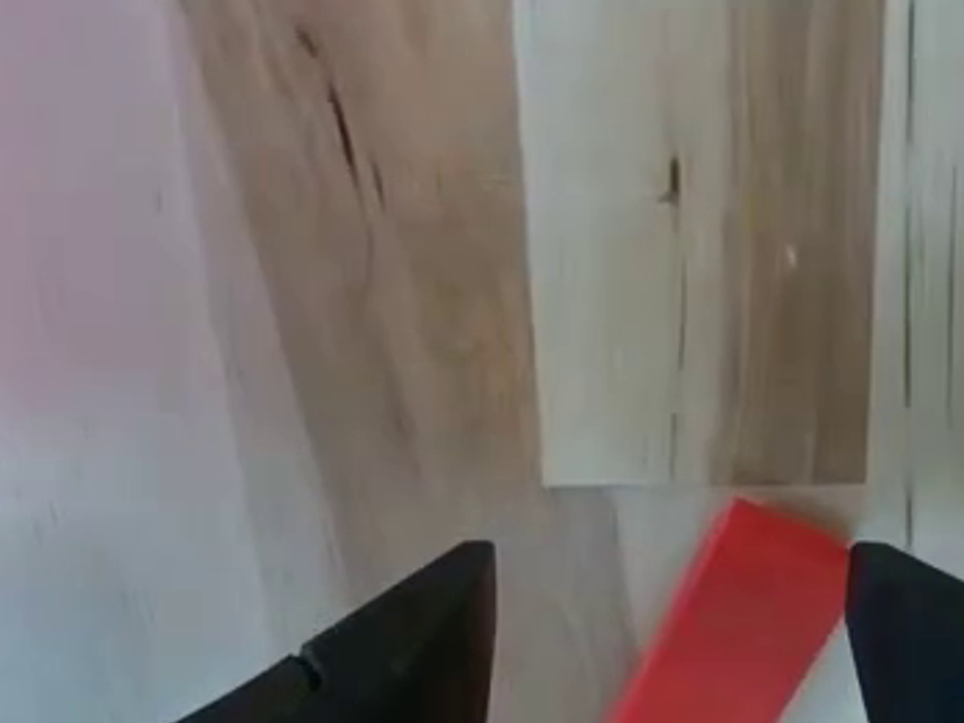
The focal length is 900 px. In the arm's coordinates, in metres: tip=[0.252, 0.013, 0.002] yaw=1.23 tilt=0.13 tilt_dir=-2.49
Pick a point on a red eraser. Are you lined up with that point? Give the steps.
Red eraser: at (757, 605)
Where the gripper would land: (693, 538)
Offset right in the picture ≈ 0.010 m
Offset up in the picture ≈ -0.009 m
Picture right, in the arm's axes = (cos(yaw), sin(yaw)) = (cos(1.23), sin(1.23)) = (0.334, 0.942)
Picture up, in the arm's axes = (-sin(yaw), cos(yaw)) = (-0.942, 0.334)
Move = offset right × picture right + offset up × picture up = 0.010 × (0.334, 0.942) + (-0.009) × (-0.942, 0.334) = (0.012, 0.006) m
New position = tip + move = (0.252, 0.013) + (0.012, 0.006) = (0.264, 0.019) m
Length of the move = √(0.012² + 0.006²) = 0.013 m
Lined up (within 0.02 m)? 0.013 < 0.02, so yes
